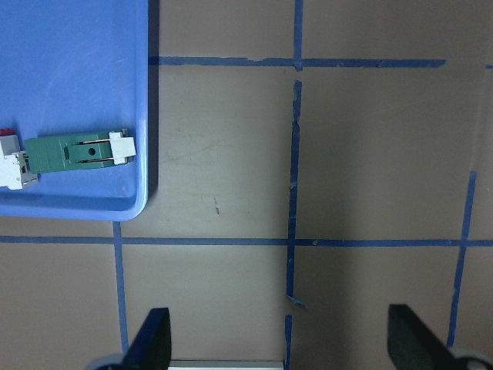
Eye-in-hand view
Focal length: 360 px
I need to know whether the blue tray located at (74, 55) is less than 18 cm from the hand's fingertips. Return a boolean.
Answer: false
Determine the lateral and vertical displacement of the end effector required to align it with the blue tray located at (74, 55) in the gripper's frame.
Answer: 23.1 cm left; 18.6 cm up
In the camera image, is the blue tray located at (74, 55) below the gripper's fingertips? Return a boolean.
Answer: false
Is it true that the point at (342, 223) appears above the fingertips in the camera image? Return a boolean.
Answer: true
